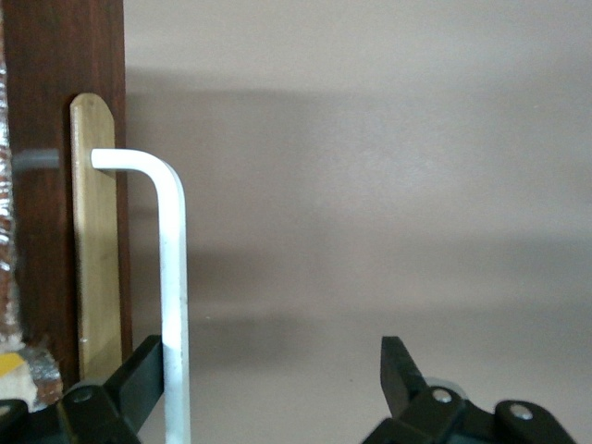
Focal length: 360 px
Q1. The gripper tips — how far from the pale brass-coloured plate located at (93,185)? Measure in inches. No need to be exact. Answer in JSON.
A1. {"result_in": 4}

